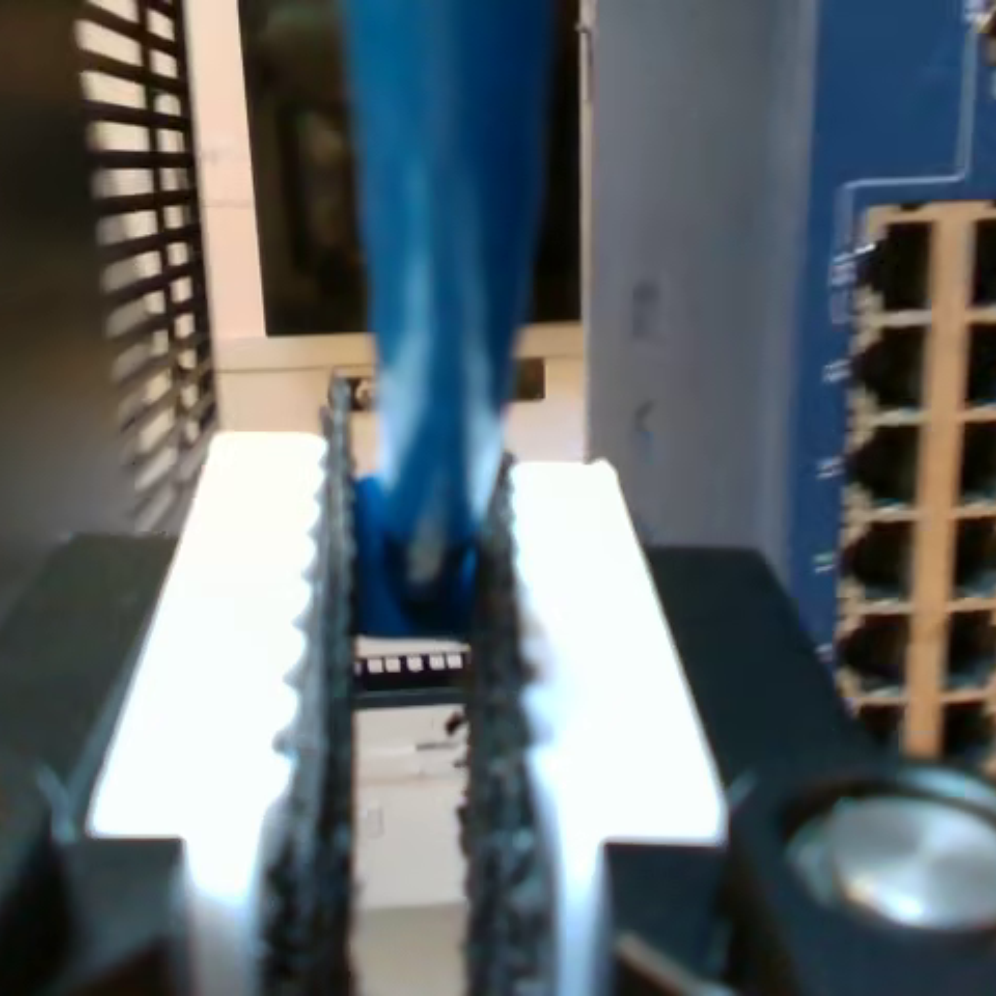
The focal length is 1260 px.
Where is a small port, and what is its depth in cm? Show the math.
Location: (882, 467)
Opposite edges: (883, 426), (883, 505)
Apparent size = 505 - 426 = 79 px
Actual size ≈ 1.3 cm
Depth = focal length × actual size / apparent size = 1260 × 1.3 / 79 = 20.7 cm
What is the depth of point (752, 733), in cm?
7.5
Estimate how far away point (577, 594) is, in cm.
8.8
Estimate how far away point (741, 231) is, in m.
0.221
